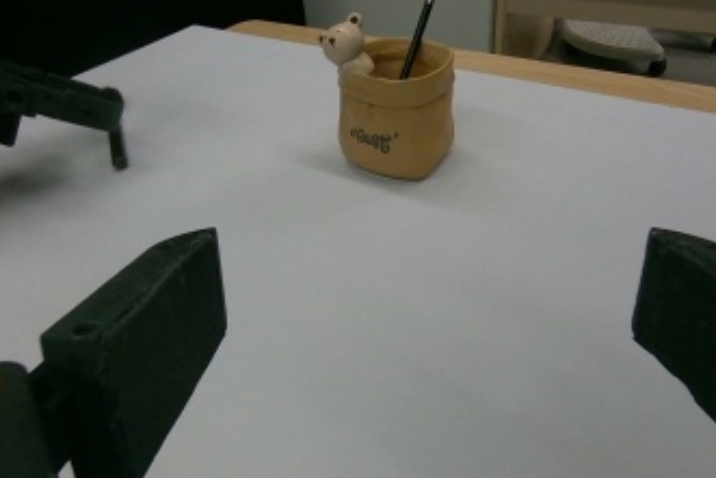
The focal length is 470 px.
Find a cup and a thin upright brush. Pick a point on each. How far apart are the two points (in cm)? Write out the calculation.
Cup: at (396, 111), depth ~ 29.7 cm
Thin upright brush: at (425, 14), depth ~ 32.3 cm
Gap in the image plane ~ 7.6 cm
Depth gap = 32.3 - 29.7 = 2.6 cm
Total distance = sqrt(gap in the image plane**2 + depth gap**2) = sqrt(7.6**2 + 2.6**2) = 8.0 cm
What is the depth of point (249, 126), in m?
0.418
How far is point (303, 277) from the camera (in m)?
0.272
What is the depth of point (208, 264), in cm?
8.7
